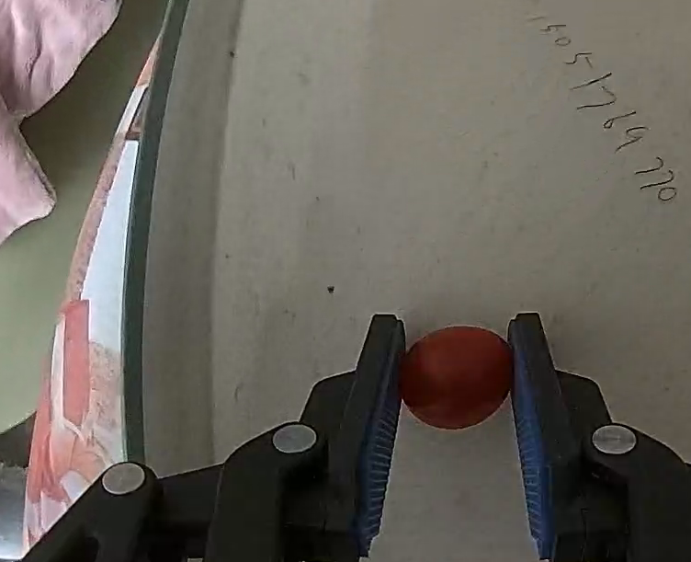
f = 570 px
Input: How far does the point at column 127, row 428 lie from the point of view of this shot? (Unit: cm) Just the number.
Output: 12
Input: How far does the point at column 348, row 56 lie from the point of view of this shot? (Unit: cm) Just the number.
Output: 16
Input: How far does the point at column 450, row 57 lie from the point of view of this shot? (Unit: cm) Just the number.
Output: 15
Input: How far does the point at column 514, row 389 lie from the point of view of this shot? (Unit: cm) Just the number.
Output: 11
